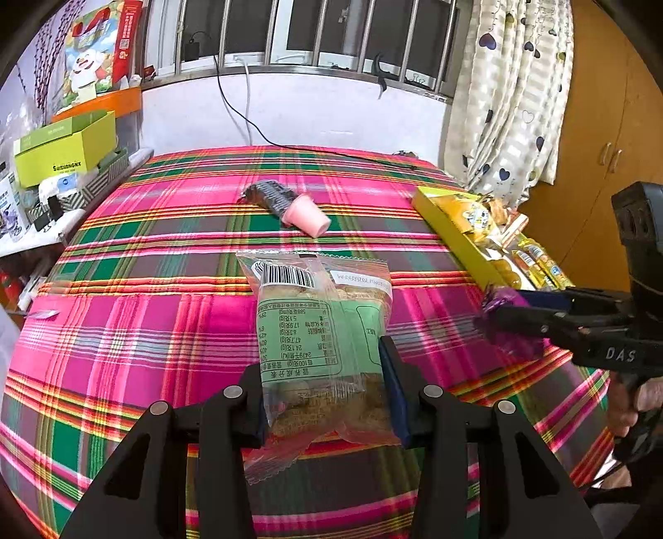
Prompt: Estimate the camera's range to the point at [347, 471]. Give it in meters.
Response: The estimated depth of the point at [347, 471] from the camera is 0.12 meters.

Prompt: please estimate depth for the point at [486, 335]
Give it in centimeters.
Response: The depth of the point at [486, 335] is 15 centimeters.

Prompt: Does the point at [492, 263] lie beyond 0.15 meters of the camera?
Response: yep

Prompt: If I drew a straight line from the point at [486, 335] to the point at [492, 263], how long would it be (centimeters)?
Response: The Euclidean distance from the point at [486, 335] to the point at [492, 263] measures 15 centimeters.

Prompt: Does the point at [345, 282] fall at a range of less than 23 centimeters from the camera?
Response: yep

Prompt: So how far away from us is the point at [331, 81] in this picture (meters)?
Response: The distance from the camera to the point at [331, 81] is 0.60 meters.

